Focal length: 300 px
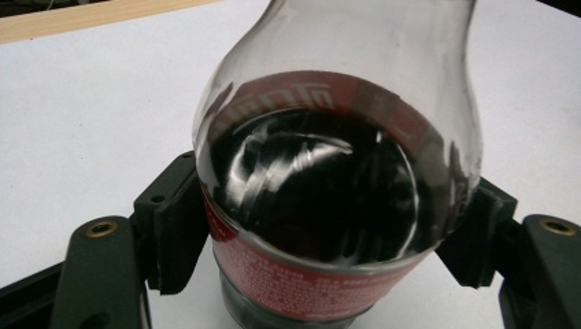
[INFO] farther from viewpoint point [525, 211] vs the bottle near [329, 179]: point [525, 211]
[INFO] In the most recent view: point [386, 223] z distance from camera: 2.5 in
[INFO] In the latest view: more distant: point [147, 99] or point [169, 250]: point [147, 99]
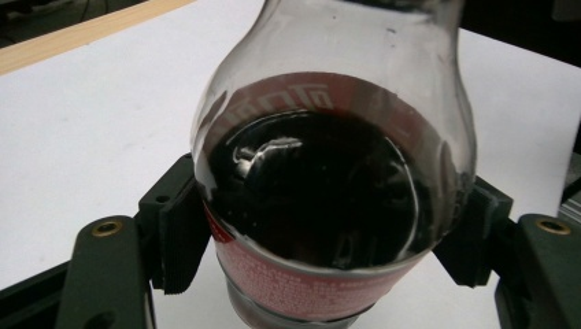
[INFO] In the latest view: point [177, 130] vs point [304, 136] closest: point [304, 136]
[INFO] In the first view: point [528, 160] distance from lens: 8.6 in
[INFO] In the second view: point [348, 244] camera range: 2.5 in
